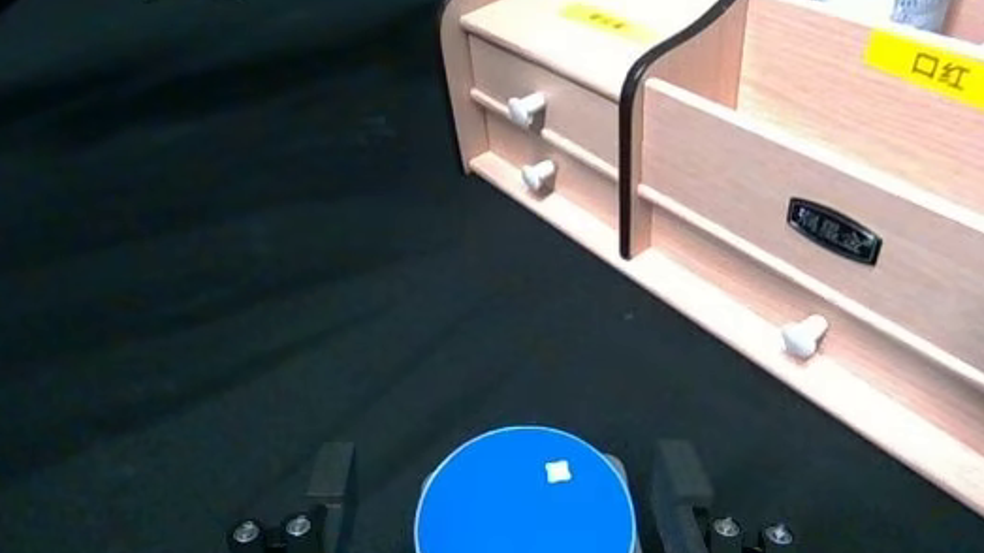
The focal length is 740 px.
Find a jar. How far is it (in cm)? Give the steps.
Location: (527, 531)
Opposite edges: (415, 523), (637, 532)
Size in pixels = √((637 − 415)² + (532 − 523)²) = 222 px
Real size ≈ 5.4 cm
Depth = focal length × real size / size in pixels = 740 × 5.4 / 222 = 18.0 cm
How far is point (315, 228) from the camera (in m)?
0.368
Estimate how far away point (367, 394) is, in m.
0.285
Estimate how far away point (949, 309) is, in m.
0.203
